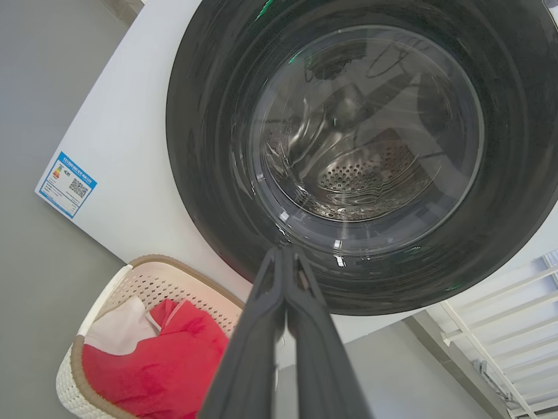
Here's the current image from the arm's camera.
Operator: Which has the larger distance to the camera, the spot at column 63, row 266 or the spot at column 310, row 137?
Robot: The spot at column 63, row 266 is deeper.
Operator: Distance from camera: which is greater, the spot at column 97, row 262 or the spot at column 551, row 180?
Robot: That would be the spot at column 97, row 262.
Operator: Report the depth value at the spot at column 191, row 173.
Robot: 359 millimetres.
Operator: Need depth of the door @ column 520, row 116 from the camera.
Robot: The door @ column 520, row 116 sits about 271 millimetres away.
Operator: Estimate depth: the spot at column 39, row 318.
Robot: 386 millimetres from the camera.
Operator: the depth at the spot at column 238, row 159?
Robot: Depth: 369 millimetres.
